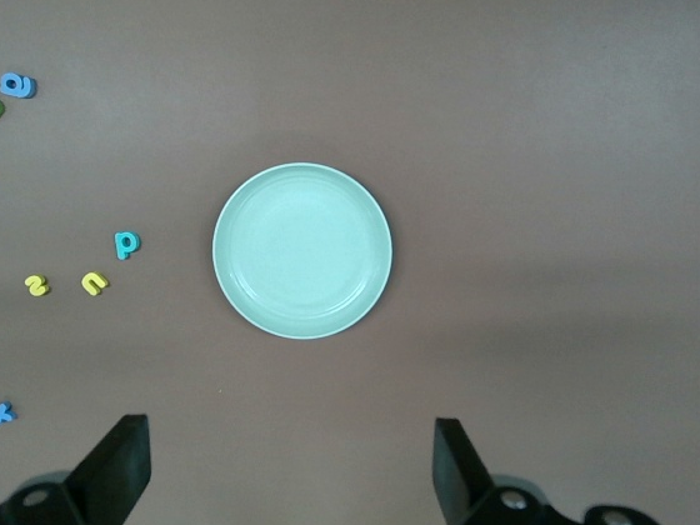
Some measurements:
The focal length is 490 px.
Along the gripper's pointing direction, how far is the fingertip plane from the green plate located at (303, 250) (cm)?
Still 39.7 centimeters.
